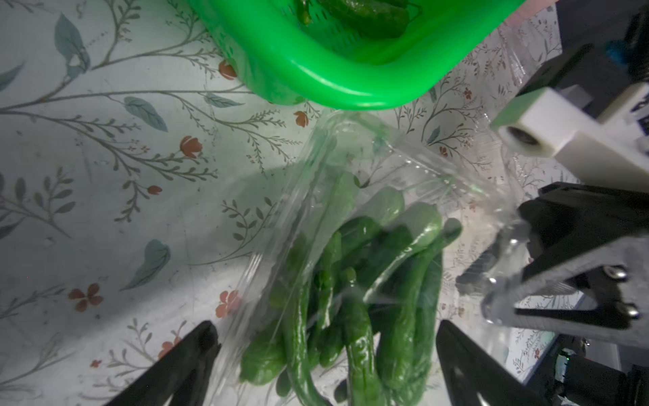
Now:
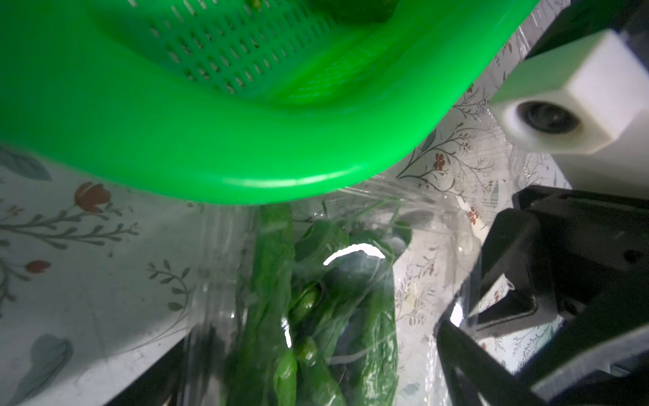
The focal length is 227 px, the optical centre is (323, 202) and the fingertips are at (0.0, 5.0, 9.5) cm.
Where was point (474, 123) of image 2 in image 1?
[473, 125]
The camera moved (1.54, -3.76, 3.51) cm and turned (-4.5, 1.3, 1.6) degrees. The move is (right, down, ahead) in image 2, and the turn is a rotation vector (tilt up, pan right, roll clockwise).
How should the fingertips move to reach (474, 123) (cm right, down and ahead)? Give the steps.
In image 1: (473, 125)
Lens distortion: small
Corrected for the turn = (473, 125) rotated by (4.5, -1.3, -1.6) degrees = (468, 102)
Disparity in y = 102 − 123 = -21 px
Pixels from centre = 102 − 202 = -100 px
Depth = (focal length × move down − pixels from centre × move ahead) / disparity = (227 × (-3.76) − (-100) × 3.51) / (-21) = (-853.52 − (-351)) / (-21) = -502.52 / (-21) = 23.9 cm
Right of the camera ≈ 15.8 cm
Down from the camera ≈ -7.8 cm
Offset = (right, down, depth) − fingertips = (15.8, -7.8, 23.9) − (0.0, 5.0, 9.5) = (15.8, -12.8, 14.4) cm
Between the fingers? no
